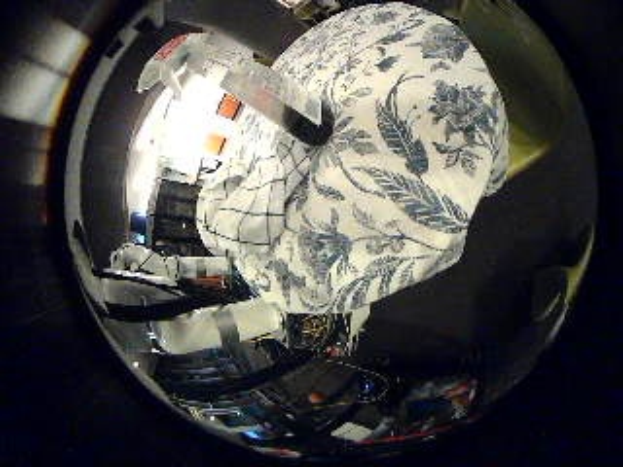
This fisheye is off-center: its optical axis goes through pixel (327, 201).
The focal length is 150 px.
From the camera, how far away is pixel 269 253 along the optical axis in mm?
256

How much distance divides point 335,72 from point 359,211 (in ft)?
0.82

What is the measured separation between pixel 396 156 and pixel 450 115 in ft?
0.24

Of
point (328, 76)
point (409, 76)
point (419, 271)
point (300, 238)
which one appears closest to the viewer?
point (419, 271)

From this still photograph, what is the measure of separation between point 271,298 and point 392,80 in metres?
0.41

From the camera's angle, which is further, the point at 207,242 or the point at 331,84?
the point at 207,242

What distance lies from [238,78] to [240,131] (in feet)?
1.79

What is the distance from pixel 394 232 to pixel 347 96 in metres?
0.20

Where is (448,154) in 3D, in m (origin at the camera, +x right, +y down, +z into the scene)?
(0.106, -0.036, 0.107)

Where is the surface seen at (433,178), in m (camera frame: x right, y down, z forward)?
(0.092, -0.015, 0.115)

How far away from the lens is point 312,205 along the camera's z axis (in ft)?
0.67

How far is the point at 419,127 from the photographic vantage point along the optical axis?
0.13 metres

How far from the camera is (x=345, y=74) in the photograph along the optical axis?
0.20m

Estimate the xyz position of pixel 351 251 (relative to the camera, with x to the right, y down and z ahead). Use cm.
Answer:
(2.3, 6.3, 15.4)

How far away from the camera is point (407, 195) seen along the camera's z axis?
0.13 m

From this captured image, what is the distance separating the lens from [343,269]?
157 millimetres

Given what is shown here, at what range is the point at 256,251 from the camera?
22.9cm

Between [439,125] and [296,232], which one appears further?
[296,232]

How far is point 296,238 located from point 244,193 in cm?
16.0

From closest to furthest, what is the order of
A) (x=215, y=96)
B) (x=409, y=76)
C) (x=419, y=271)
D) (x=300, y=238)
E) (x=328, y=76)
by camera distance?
(x=419, y=271) < (x=409, y=76) < (x=300, y=238) < (x=328, y=76) < (x=215, y=96)

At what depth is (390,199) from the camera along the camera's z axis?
13.7cm

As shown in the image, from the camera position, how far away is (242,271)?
1.107ft

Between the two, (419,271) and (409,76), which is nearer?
(419,271)
